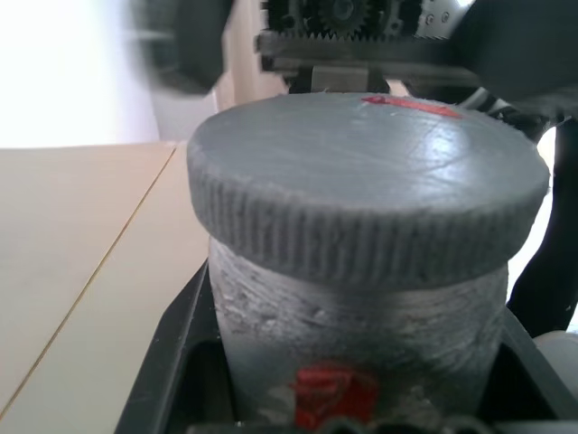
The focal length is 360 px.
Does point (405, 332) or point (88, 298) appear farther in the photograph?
point (88, 298)

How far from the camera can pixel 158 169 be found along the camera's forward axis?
0.588 meters

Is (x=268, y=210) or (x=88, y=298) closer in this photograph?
(x=268, y=210)

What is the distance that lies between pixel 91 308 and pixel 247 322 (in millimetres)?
328

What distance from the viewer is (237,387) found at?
0.207 feet

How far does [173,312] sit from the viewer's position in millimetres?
66

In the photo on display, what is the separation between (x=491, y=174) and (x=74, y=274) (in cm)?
40.9

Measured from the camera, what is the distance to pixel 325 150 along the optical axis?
0.062 metres

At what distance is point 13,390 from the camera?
0.260m

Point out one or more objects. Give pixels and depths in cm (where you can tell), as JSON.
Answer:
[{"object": "lid", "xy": [365, 173], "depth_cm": 5.5}, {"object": "jar", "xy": [361, 335]}]

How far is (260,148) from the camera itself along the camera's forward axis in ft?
0.204

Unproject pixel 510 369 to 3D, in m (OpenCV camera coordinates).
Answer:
(0.040, 0.027, 0.063)

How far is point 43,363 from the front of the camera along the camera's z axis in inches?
10.98

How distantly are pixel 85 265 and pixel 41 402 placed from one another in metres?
0.158

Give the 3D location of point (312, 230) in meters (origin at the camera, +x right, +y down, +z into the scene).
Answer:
(0.003, 0.002, 0.050)

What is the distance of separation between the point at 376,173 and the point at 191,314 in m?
0.041

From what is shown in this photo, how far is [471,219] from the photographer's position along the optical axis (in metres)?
0.048
